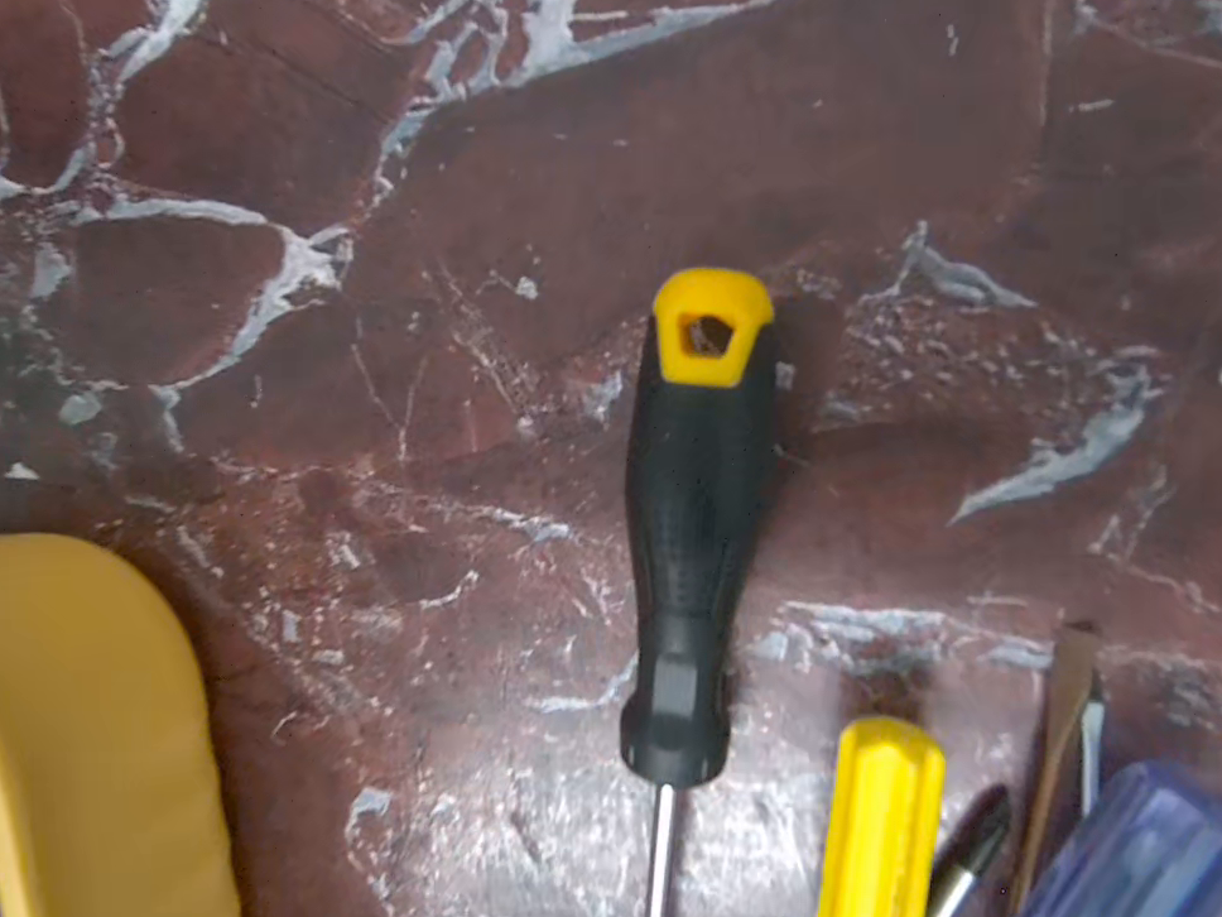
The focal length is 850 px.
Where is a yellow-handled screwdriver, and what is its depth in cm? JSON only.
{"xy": [877, 858], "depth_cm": 14.6}
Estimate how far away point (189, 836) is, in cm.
19.0
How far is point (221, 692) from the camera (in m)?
0.209
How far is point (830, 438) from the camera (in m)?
0.160
